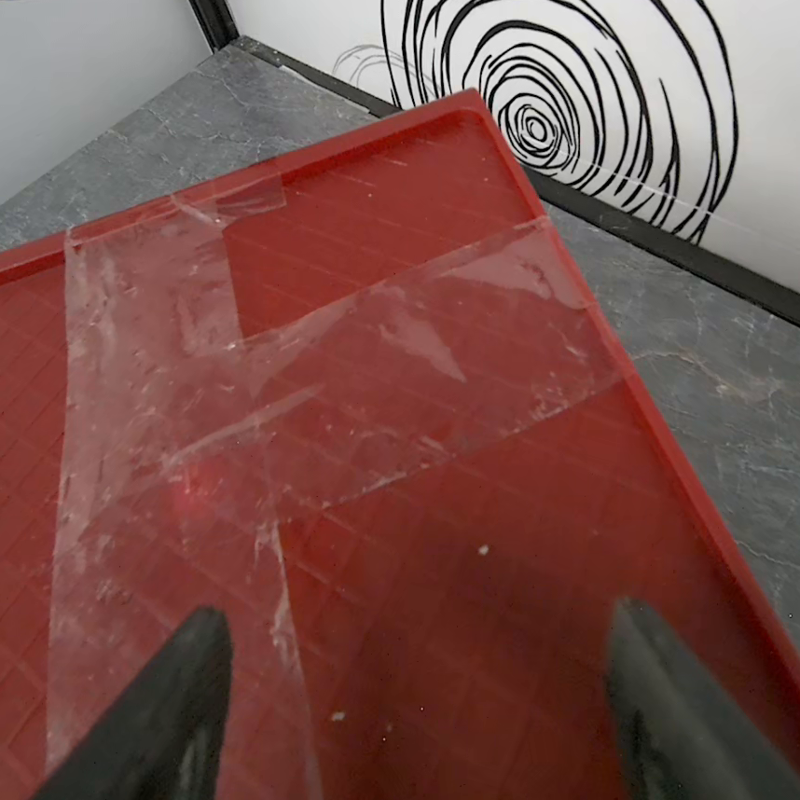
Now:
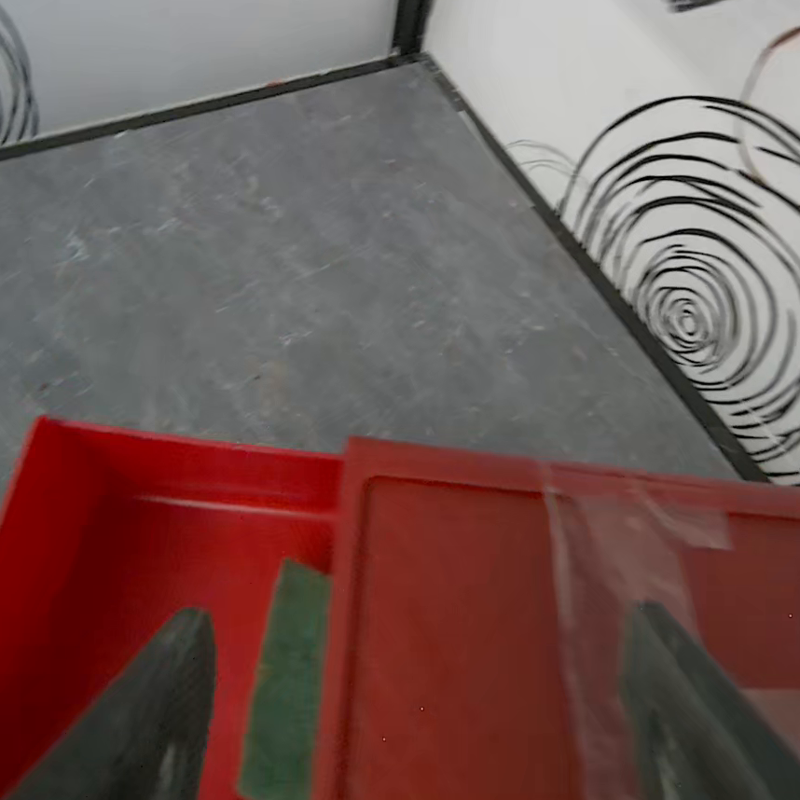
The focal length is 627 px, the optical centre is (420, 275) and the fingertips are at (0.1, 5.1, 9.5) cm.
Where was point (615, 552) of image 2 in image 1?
[144, 268]
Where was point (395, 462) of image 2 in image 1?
out of view
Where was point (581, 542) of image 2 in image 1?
[104, 276]
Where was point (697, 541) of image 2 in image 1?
[244, 215]
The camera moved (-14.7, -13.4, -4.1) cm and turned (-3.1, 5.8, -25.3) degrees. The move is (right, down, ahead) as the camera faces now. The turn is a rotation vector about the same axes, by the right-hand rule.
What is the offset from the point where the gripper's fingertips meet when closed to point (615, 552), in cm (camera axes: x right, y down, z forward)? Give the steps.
In image 1: (144, 268)
Lens distortion: small
Without the rotation = (144, 268) rotated by (3.1, -5.8, 25.3) degrees = (103, 95)
Parallax in x = 103 - 615 = -512 px
Pixels from centre = 103 - 420 = -317 px
Depth = (focal length × move right - pixels from centre × move ahead) / parallax = (627 × (-14.7) - (-317) × (-4.1)) / (-512) = (-9216.9 - 1299.7) / (-512) = -10516.6 / (-512) = 20.5 cm
Right of the camera ≈ 6.4 cm
Down from the camera ≈ 8.4 cm
Offset = (right, down, depth) - fingertips = (6.4, 8.4, 20.5) - (0.1, 5.1, 9.5) = (6.3, 3.3, 11.0) cm
Between the fingers? no
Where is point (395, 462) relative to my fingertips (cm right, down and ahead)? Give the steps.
In image 1: out of view, so can't triangulate
Depth ≈ 21.3 cm
Right of the camera ≈ -0.8 cm
Down from the camera ≈ 5.9 cm
Offset = (right, down, depth) - fingertips = (-0.8, 5.9, 21.3) - (0.1, 5.1, 9.5) = (-0.9, 0.8, 11.8) cm
Between the fingers? no
